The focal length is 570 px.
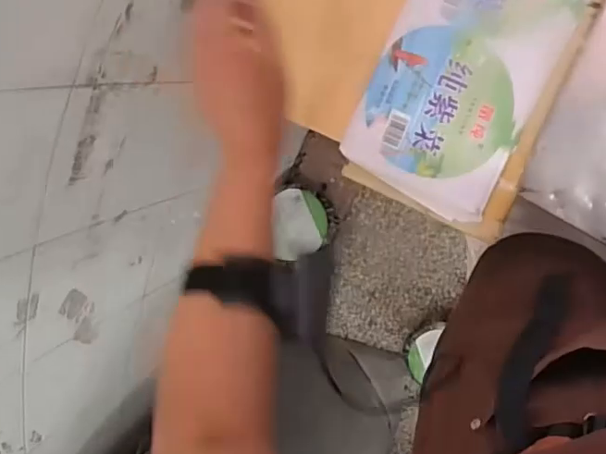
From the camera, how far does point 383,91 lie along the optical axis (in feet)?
1.702

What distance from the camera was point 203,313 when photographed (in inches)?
14.59

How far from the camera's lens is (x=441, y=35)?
1.595ft

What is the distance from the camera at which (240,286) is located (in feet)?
1.249

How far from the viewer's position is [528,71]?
462 mm

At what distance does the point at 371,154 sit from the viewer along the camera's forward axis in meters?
0.535

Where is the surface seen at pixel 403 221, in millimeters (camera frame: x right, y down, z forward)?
(228, -13, 1279)

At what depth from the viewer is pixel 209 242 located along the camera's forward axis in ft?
1.291

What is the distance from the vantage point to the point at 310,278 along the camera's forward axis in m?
0.413

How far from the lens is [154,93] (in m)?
0.731
